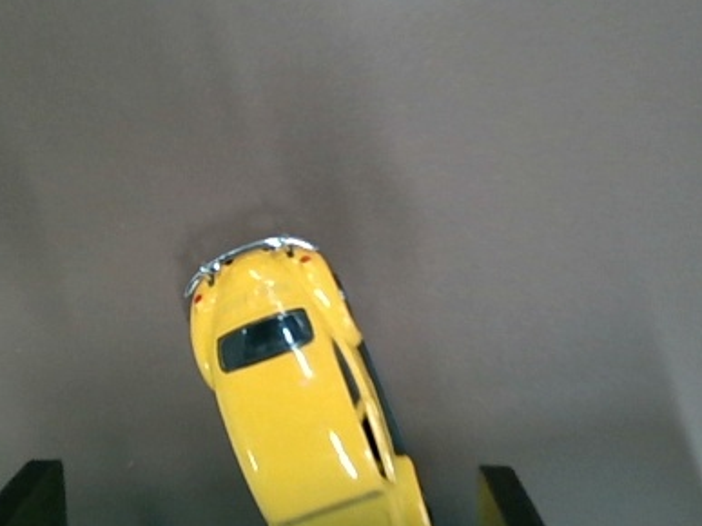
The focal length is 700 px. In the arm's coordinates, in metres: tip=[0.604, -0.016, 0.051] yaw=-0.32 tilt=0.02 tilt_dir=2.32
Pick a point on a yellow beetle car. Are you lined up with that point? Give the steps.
Yellow beetle car: at (305, 421)
Spot straight below the gripper: (284, 435)
Offset right in the picture ≈ 0.006 m
Offset up in the picture ≈ 0.004 m
Picture right, in the arm's axes = (cos(yaw), sin(yaw)) = (cos(-0.32), sin(-0.32)) = (0.949, -0.315)
Picture up, in the arm's axes = (-sin(yaw), cos(yaw)) = (0.315, 0.949)
Move = offset right × picture right + offset up × picture up = 0.006 × (0.949, -0.315) + 0.004 × (0.315, 0.949) = (0.007, 0.002) m
New position = tip + move = (0.604, -0.016) + (0.007, 0.002) = (0.611, -0.014) m
Length of the move = √(0.007² + 0.002²) = 0.007 m
Lined up (within 0.02 m)? 0.007 < 0.02, so yes
